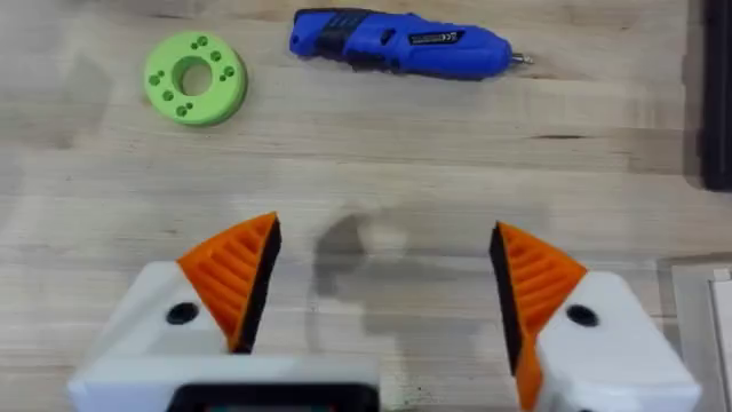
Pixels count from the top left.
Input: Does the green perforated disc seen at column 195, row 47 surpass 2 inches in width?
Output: Yes.
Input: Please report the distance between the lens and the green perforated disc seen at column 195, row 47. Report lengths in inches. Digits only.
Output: 15.6
